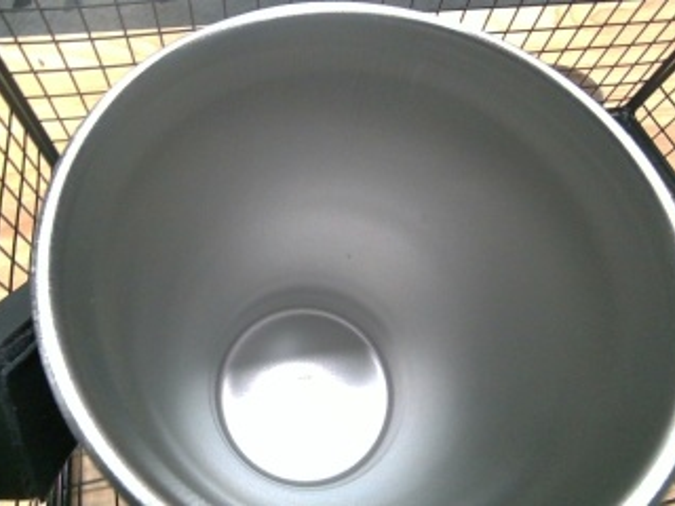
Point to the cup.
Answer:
(363, 262)

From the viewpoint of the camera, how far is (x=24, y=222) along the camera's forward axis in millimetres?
210

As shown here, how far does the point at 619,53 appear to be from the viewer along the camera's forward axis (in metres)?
0.323

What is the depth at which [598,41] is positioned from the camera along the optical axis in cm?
32.7

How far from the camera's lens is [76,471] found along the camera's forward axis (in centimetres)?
16.4

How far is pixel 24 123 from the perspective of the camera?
0.178 meters

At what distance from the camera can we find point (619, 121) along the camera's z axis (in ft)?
0.933

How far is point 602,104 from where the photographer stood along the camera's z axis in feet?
0.986
